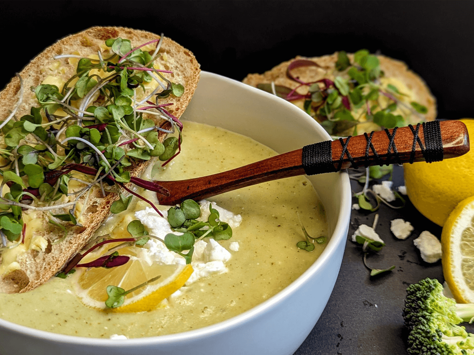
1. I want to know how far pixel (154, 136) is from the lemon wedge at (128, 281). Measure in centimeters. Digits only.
7.5
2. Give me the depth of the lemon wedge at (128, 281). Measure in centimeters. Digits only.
32.1
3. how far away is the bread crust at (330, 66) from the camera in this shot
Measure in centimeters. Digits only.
51.1
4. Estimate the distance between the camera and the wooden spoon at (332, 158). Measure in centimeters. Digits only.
32.6
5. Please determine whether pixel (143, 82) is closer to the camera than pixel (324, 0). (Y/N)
Y
